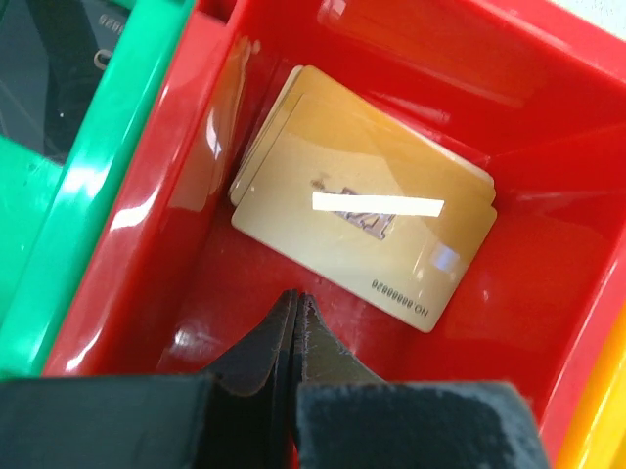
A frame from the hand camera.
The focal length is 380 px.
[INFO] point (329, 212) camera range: 136 millimetres.
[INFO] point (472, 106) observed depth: 122 millimetres.
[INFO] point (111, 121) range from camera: 77 millimetres.
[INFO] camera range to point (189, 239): 117 millimetres.
